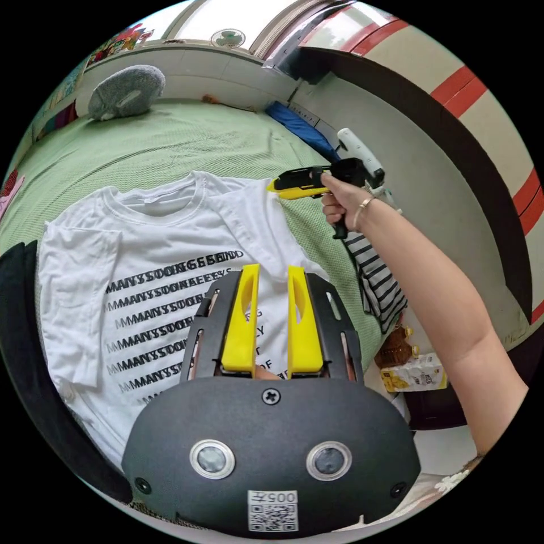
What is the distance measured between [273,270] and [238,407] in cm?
29.4

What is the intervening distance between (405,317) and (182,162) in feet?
6.188

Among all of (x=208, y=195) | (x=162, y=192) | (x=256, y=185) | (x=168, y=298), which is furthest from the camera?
(x=256, y=185)

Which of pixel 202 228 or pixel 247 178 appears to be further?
pixel 247 178

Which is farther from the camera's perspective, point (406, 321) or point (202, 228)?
point (406, 321)

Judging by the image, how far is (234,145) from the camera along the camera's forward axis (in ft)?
1.883

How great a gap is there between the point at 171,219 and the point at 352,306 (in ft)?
1.564

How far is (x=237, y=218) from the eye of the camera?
14.53 inches

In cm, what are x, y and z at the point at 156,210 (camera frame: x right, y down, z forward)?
(-26.5, -14.5, 28.1)

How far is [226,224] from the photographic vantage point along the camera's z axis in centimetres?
35.9

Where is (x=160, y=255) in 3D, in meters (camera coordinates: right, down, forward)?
(-0.226, -0.038, 0.264)

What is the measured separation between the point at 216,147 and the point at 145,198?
1.455 ft

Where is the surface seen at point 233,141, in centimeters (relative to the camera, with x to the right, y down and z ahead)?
(-19.9, -64.0, 59.1)

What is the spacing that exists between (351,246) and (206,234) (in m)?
0.388

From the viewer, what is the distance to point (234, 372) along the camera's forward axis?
6.2cm

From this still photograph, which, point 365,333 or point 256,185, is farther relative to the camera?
point 256,185

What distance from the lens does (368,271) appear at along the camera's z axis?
0.417 m

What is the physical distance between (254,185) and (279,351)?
45.0 centimetres

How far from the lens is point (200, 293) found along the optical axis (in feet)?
0.919

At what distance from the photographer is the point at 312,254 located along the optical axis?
15.81 inches

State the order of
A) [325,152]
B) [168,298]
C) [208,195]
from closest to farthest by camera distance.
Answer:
[168,298], [208,195], [325,152]

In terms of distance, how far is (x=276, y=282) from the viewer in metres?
0.337

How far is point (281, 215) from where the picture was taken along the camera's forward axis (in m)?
0.408
